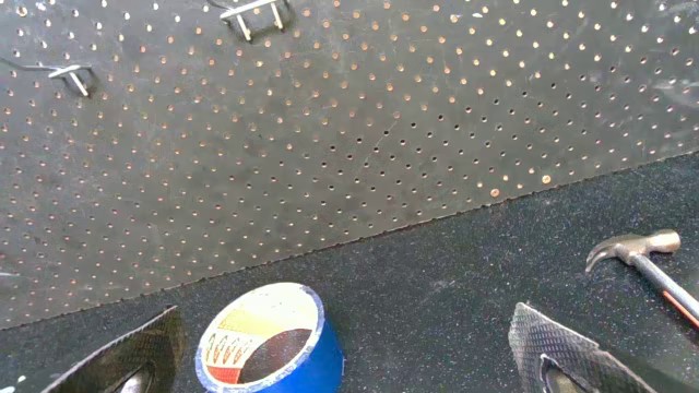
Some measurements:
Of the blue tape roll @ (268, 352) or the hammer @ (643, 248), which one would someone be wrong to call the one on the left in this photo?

the hammer

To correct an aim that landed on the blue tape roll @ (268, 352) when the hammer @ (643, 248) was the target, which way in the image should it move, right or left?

right

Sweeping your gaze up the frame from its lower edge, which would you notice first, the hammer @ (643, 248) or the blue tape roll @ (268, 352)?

the blue tape roll

